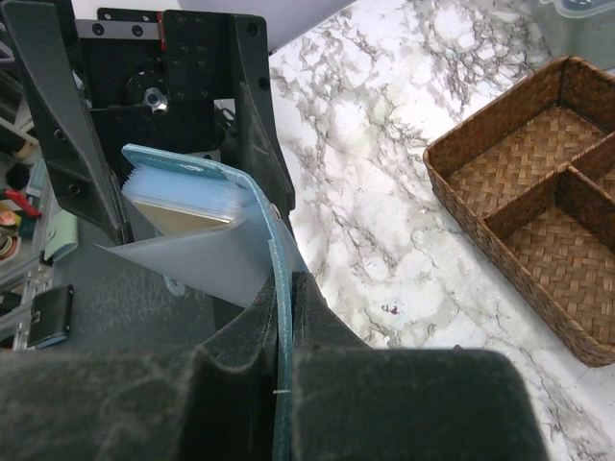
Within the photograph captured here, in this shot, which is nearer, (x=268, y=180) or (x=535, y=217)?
(x=268, y=180)

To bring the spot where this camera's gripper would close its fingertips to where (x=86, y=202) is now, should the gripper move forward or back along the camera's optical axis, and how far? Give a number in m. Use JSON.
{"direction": "forward", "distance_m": 0.049}

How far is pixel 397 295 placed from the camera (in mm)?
447

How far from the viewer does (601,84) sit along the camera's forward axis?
0.381 meters

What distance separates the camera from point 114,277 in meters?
0.682

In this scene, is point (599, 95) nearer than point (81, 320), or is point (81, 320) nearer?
point (599, 95)

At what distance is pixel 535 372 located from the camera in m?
0.357

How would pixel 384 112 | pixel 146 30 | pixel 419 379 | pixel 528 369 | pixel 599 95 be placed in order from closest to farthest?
1. pixel 419 379
2. pixel 146 30
3. pixel 528 369
4. pixel 599 95
5. pixel 384 112

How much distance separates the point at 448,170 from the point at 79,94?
1.341ft

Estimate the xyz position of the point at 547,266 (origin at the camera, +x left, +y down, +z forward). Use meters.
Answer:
(-0.247, 0.035, 0.389)

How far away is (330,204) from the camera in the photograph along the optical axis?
545 mm

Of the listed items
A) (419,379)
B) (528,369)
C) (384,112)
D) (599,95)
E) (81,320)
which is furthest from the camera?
(81,320)

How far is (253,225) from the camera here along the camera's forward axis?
0.140 meters

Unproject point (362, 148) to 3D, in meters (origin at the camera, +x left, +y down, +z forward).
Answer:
(-0.078, -0.127, 0.562)

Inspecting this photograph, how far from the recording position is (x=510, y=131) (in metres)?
0.465

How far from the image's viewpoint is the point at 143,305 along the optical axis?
61.8 cm

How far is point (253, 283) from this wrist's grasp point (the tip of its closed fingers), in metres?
0.023

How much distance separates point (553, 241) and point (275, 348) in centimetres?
41.3

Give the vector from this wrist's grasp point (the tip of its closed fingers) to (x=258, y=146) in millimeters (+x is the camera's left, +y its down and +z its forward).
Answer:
(24, -69, 68)

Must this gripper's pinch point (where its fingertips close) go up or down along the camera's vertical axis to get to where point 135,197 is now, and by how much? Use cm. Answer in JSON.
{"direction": "up", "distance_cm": 3.3}

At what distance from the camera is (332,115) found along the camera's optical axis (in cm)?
61.8

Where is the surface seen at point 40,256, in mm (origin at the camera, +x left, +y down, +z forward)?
(561, 49, 774)

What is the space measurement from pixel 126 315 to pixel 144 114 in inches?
19.81

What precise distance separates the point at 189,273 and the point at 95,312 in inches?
24.38

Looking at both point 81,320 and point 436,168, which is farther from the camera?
point 81,320

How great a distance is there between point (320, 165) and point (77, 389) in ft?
1.859

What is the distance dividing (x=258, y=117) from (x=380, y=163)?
0.345m
